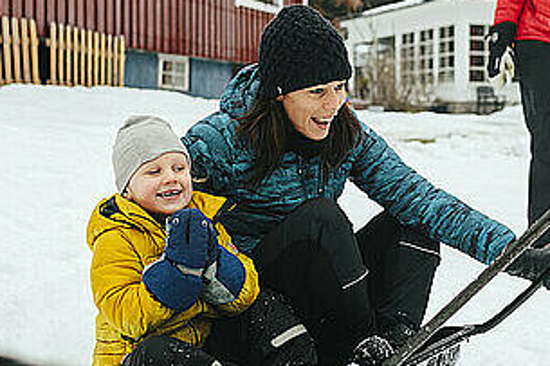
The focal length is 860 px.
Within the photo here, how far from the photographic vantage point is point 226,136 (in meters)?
2.34

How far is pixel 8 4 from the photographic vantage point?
387 inches

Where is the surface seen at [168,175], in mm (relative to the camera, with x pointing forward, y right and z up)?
(2078, -256, 18)

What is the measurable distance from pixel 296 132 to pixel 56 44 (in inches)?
339

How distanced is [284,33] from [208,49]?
11.5m

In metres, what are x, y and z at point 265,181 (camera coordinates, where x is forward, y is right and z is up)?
(2.37, -0.02, 0.01)

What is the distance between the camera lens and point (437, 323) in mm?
1807

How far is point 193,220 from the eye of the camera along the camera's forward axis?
6.02 feet

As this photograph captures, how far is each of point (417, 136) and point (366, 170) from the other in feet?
24.4

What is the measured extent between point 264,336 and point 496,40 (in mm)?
2544

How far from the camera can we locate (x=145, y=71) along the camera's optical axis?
12.4 meters

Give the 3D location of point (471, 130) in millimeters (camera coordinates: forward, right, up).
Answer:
(10953, 2543, 676)

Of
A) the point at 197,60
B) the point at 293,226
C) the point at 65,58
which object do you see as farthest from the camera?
the point at 197,60

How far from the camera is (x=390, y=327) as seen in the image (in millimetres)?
2318

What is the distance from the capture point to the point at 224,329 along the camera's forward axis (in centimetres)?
216

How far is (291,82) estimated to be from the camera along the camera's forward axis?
226 cm

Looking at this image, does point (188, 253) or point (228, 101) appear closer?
point (188, 253)

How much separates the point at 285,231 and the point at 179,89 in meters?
11.3

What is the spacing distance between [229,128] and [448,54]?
20.8 metres

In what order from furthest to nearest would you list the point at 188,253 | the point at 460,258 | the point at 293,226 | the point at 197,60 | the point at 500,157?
the point at 197,60 → the point at 500,157 → the point at 460,258 → the point at 293,226 → the point at 188,253

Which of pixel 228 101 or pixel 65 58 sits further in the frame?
pixel 65 58

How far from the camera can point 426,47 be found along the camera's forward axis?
2360cm
